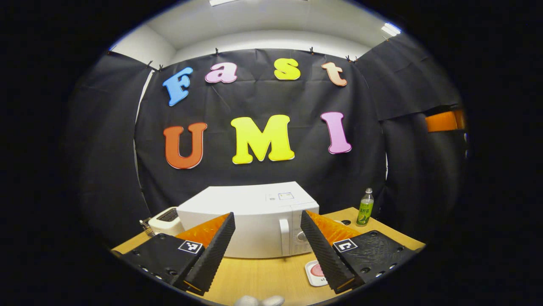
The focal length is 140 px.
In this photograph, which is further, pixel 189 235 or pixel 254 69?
pixel 254 69

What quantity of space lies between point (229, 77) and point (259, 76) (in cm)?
19.8

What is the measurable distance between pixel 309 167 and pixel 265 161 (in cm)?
25.3

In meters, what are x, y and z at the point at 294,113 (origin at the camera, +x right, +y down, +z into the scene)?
(0.140, -0.285, 0.773)

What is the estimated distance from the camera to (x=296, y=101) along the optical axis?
2.560 feet

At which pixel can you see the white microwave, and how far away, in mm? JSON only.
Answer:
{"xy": [250, 216], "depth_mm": 301}

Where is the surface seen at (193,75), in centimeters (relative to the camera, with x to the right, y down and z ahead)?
(-54.9, -63.8, 69.1)

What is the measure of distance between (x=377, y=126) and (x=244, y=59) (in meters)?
1.127

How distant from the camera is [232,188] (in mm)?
513

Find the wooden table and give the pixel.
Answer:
(258, 276)

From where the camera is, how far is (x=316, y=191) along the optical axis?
0.737m

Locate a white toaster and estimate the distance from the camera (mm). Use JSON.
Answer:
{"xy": [167, 217], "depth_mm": 354}

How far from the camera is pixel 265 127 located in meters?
0.755

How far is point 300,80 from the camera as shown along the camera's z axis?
783mm

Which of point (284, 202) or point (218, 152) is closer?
point (284, 202)

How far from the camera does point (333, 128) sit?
0.759 metres

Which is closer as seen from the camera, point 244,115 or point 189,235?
point 189,235

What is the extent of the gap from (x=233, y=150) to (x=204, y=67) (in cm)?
74.7

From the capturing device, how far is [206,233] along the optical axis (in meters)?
0.089

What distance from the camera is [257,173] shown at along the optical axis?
0.743 m
